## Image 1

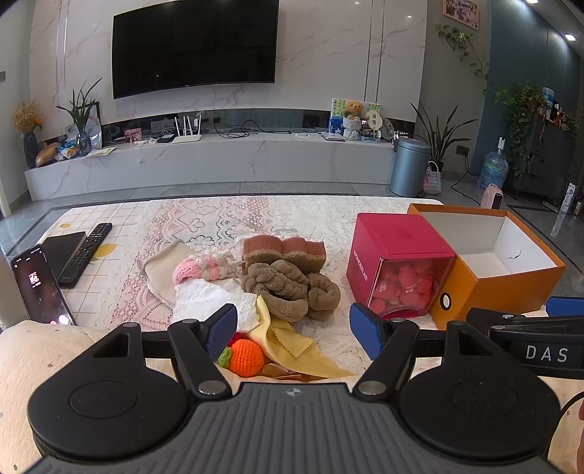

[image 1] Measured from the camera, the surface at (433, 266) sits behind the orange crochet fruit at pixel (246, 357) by 7.9 cm.
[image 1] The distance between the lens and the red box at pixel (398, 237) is 35.0 cm.
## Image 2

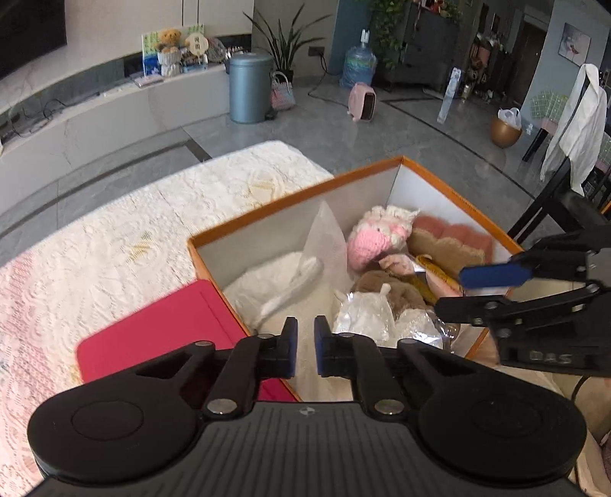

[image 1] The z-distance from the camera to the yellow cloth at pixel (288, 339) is 30.5 cm.
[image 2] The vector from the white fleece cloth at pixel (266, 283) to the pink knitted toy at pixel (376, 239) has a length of 12.6 cm.
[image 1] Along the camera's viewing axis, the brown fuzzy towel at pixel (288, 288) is 33.4 cm out.
